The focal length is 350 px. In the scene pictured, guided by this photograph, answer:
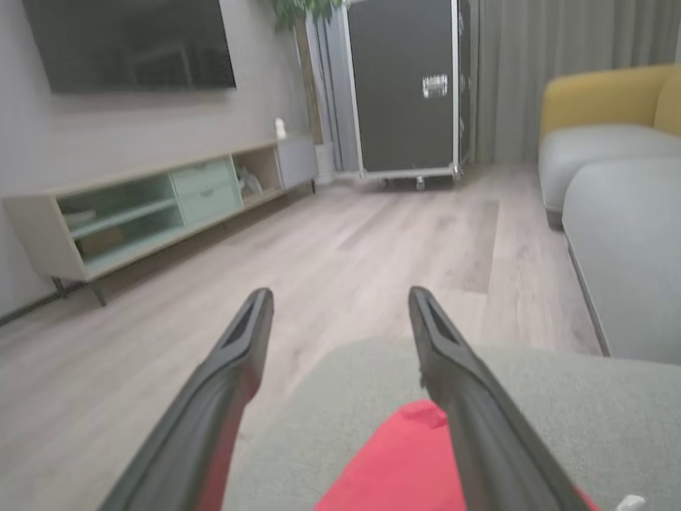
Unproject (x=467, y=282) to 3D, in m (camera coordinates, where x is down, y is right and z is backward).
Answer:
(0.099, 0.470, -1.287)

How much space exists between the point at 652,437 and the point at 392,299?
1007 mm

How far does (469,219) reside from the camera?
6.236 ft

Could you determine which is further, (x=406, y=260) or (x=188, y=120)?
(x=188, y=120)

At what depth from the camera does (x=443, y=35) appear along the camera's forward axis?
2.142 metres

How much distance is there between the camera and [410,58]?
2258 millimetres

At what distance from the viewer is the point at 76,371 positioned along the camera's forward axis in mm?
1064

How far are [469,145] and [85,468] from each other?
321.7 cm

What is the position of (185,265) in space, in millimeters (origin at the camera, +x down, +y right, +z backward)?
(54, -813, -1810)

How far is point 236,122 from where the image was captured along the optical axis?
8.492ft

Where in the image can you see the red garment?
(402, 468)

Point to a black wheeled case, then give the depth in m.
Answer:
(409,85), 2.324 m

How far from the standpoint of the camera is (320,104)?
11.416ft

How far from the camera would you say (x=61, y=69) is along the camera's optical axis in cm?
149.4

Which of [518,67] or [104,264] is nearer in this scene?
[104,264]

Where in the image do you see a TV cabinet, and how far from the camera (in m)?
(161,206), 1.710 m

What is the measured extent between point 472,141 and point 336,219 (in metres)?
1.868

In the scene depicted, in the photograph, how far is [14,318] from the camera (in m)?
1.459

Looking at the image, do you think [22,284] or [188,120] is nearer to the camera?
[22,284]

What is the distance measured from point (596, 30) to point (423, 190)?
186.7 cm
